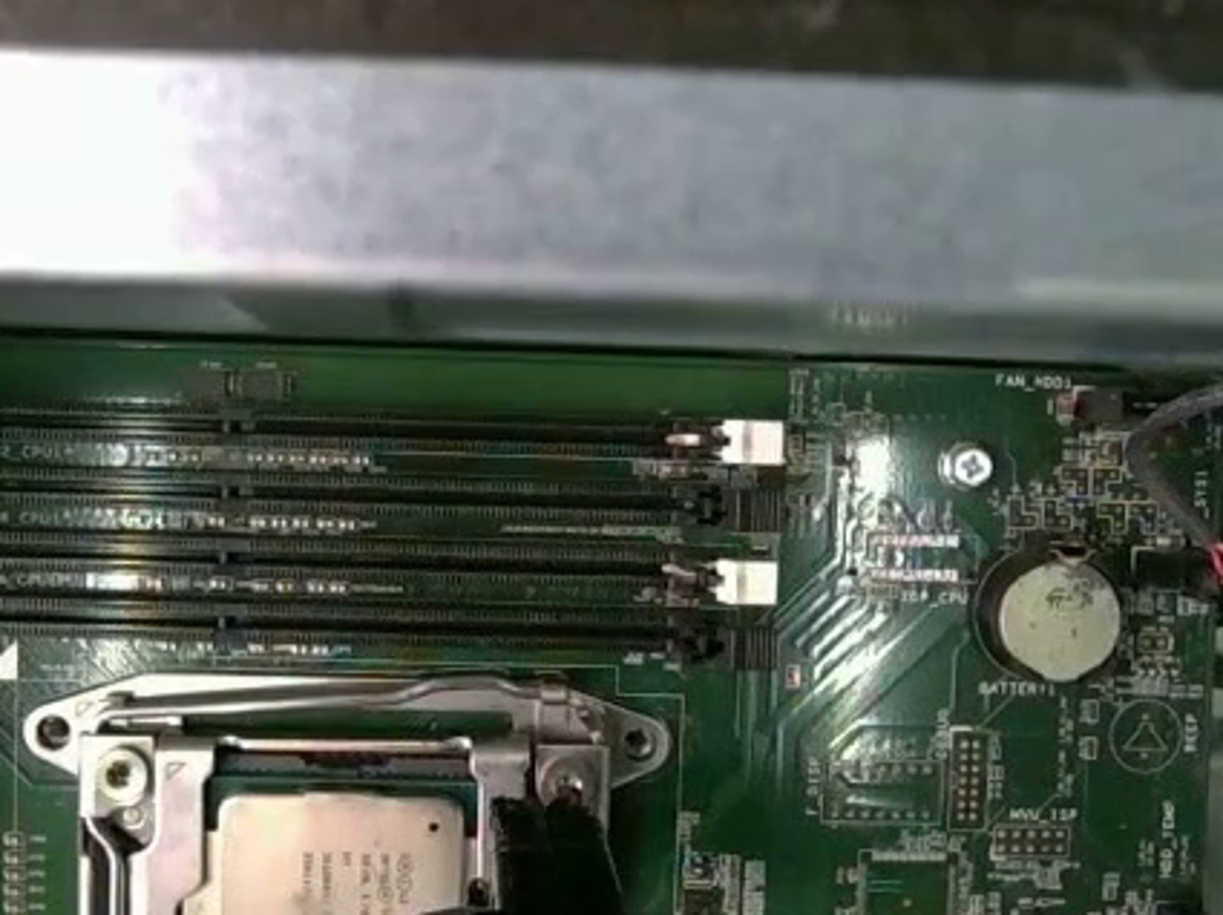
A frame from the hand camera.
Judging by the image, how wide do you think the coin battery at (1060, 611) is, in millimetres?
About 22 mm, judging by the image.
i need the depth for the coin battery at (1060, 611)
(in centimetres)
That's 18.1 cm.
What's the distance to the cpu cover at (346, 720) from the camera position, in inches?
That's 7.1 in.
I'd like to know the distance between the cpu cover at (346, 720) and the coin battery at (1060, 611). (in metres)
About 0.115 m.
